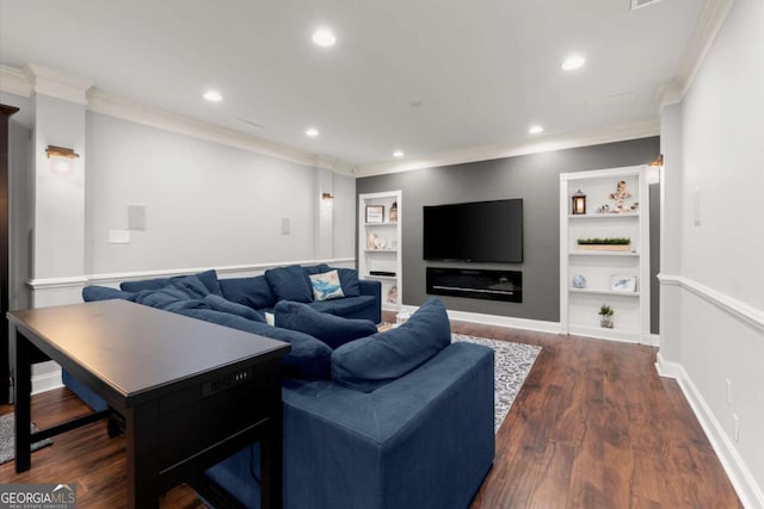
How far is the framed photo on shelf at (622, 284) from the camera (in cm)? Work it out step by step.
Edge pixels: (610, 283), (636, 283)
Real size ≈ 33.7 cm
Size in pixels = 636 - 610 = 26 px
Focal length ≈ 350 px
Depth = focal length · real size / size in pixels = 350 · 33.7 / 26 = 453.7 cm
